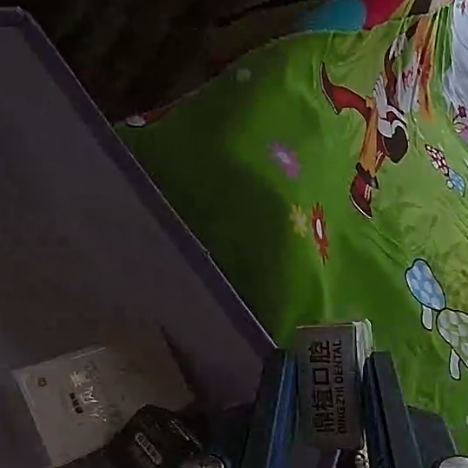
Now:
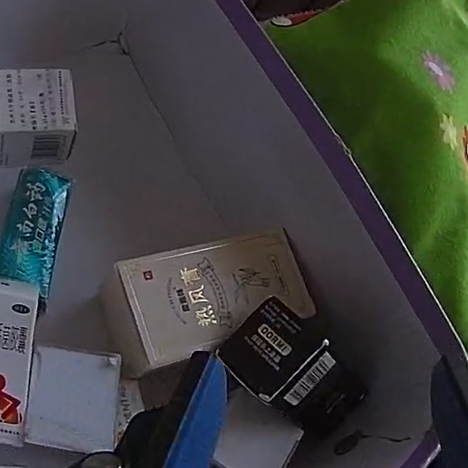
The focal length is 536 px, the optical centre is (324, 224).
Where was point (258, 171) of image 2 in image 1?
[125, 266]
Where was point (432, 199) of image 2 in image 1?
[287, 285]
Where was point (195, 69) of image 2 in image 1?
[57, 168]
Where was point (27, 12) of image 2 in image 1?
out of view
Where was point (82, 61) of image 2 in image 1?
out of view
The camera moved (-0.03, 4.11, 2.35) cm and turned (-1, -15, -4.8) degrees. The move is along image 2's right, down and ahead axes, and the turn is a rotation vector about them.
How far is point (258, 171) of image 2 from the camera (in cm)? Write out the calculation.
In image 1: (125, 266)
Lens distortion: too large to triangulate
Depth by eye ≈ 28.7 cm
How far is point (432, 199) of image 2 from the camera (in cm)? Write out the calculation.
In image 1: (287, 285)
Lens distortion: small
Corrected for the turn = (287, 285) rotated by (1, 15, 4.8) degrees = (424, 279)
Parallax in y = 279 - 199 = 80 px
Pixels from centre = 279 - 224 = 55 px
Depth = (focal length × move down - pixels from centre × move ahead) / parallax = (536 × 4.11 - 55 × 2.35) / 80 = (2202.96 - 129.25) / 80 = 2073.71 / 80 = 25.9 cm
